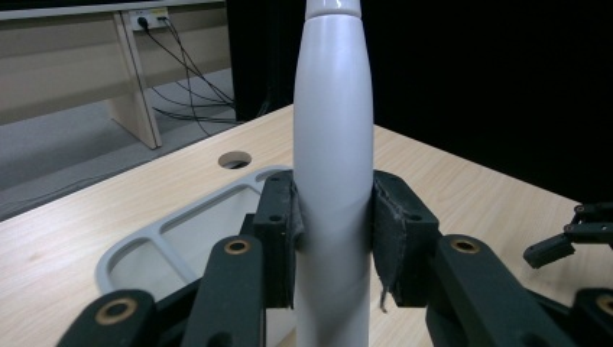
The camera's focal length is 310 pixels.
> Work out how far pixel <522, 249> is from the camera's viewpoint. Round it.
Around 14 in.
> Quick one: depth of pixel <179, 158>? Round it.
Around 18 in.
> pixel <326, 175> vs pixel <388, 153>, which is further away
Pixel <388, 153>.
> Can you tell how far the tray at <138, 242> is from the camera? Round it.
Around 8 in.
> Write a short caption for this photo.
Robot gripper holding a smooth, pale cylindrical object
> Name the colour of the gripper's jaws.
black
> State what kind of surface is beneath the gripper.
a light wood-grain tabletop
